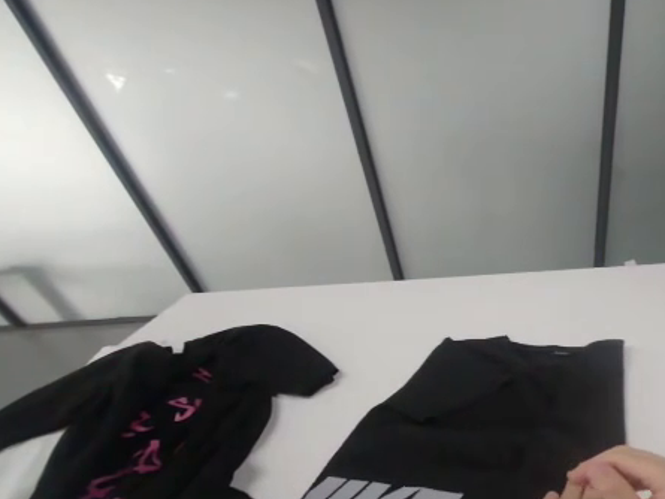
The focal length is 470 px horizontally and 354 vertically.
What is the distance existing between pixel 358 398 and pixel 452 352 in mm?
172

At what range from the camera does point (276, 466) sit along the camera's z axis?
56.7cm

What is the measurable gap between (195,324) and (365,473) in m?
0.603

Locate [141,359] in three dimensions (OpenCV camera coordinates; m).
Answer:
(-0.267, 0.221, 0.791)

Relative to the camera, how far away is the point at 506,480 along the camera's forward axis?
1.424 ft

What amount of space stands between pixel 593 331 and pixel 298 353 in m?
0.503

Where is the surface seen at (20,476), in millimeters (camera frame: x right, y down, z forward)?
(-340, 347, 621)

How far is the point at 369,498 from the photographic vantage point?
472 millimetres

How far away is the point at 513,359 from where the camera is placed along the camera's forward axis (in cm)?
63.6

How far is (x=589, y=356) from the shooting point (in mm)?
596

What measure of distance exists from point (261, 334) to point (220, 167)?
5.019 feet

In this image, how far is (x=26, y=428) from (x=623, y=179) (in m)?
2.139

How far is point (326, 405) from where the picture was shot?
668 mm

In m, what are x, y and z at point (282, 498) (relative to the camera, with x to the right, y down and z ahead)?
(-0.060, 0.364, 0.508)

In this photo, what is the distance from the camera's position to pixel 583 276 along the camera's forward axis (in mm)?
919

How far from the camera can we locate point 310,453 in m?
0.575

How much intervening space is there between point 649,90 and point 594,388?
183.1cm

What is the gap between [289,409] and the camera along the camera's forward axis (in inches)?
26.65
